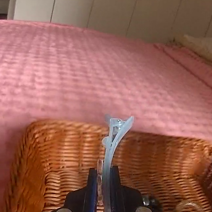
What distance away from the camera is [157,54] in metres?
1.058

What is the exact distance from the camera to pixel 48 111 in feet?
1.148

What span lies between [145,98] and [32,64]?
12.29 inches

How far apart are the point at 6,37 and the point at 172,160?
72.8 cm

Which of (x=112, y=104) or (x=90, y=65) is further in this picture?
(x=90, y=65)

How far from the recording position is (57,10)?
5.607 feet

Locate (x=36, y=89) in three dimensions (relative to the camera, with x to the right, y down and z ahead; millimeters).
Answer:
(-145, -36, 405)

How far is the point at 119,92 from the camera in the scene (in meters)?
0.496

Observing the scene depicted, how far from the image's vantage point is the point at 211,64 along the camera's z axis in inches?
42.70

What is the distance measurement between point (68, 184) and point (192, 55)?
1.221 m

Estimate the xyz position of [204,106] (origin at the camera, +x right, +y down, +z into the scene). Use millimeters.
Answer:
(312, -3, 591)

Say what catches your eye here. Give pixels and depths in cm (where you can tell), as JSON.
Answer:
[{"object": "pale blue hair clip", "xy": [112, 143], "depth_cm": 13.9}, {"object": "pink bedspread", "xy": [5, 77], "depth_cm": 41.8}, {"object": "wicker basket", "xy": [25, 156], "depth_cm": 18.1}, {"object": "clear ring", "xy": [187, 210]}]

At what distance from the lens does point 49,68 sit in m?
0.511

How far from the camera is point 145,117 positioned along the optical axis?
1.390 feet

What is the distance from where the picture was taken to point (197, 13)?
199.0cm

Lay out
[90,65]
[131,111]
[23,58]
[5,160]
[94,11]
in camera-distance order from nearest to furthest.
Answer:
[5,160]
[131,111]
[23,58]
[90,65]
[94,11]

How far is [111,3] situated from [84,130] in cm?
185.4

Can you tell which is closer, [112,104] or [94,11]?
[112,104]
